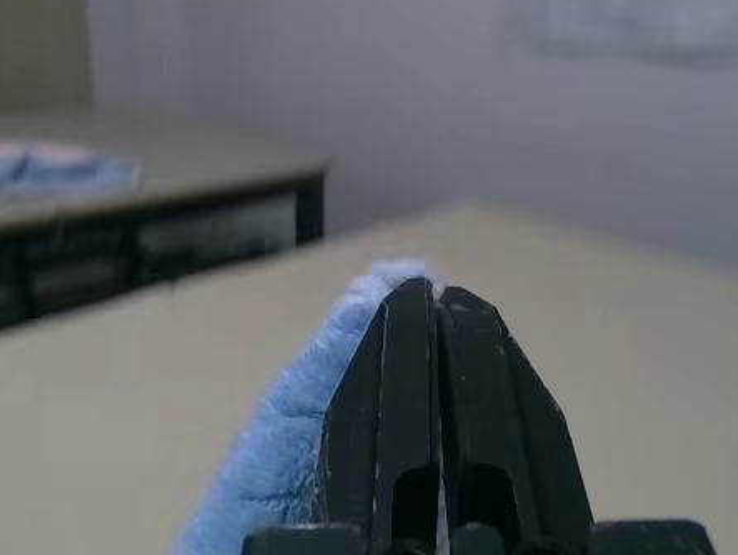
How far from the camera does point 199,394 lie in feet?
1.809

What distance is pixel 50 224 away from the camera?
1.211 metres

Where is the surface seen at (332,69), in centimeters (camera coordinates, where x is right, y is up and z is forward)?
(-10.8, 61.3, 190.2)

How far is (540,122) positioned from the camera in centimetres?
146.7

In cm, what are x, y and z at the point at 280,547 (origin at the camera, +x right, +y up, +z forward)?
(-0.9, -2.6, 6.5)

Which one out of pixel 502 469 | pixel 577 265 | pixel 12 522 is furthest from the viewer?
pixel 577 265

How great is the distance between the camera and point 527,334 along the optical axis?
0.680m

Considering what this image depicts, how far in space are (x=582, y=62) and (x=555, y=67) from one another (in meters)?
0.063

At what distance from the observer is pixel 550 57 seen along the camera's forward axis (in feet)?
4.670

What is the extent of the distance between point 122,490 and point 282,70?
1800 mm

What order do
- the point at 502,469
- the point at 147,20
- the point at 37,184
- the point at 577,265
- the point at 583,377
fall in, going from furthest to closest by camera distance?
the point at 147,20
the point at 37,184
the point at 577,265
the point at 583,377
the point at 502,469

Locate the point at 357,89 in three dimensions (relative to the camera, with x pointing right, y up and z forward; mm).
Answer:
(-33, 537, 1847)

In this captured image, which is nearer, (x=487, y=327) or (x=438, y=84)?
(x=487, y=327)

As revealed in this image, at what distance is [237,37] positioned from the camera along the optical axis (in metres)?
2.166

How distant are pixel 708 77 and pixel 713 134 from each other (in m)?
0.106

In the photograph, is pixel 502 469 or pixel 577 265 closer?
pixel 502 469

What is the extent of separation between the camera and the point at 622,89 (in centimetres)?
132.4

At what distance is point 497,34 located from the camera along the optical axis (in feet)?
4.932

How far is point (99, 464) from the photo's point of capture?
46.4 cm

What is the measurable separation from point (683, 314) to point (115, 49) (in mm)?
2377

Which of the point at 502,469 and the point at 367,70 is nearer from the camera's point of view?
the point at 502,469

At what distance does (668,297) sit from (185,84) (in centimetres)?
210.2

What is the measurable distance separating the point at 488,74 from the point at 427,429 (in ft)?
5.117
